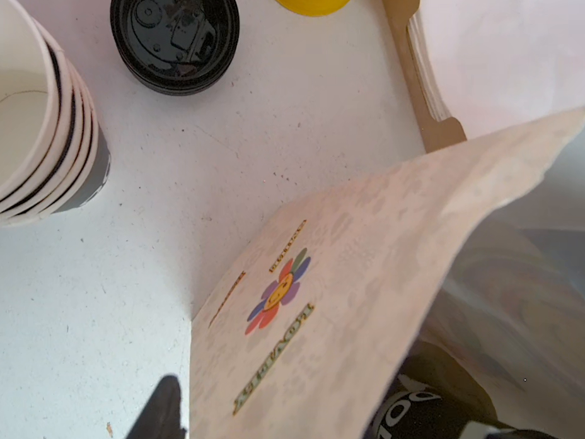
Input: Camera distance of point (551,14)?
[A] 167 mm
[B] 78 mm
[C] 359 mm
Output: [C]
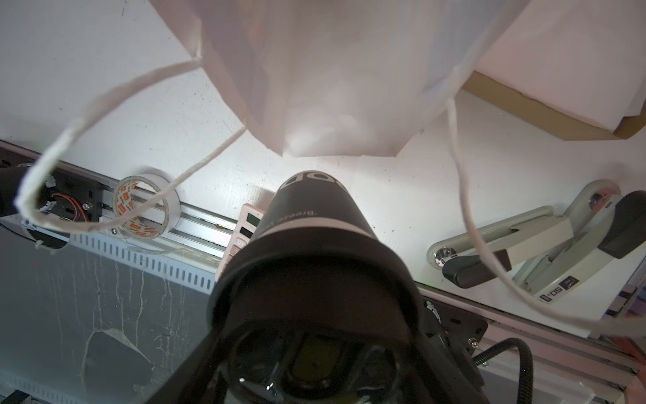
Input: Camera distance of point (150,128)?
[A] 600 mm
[B] 327 mm
Output: [B]
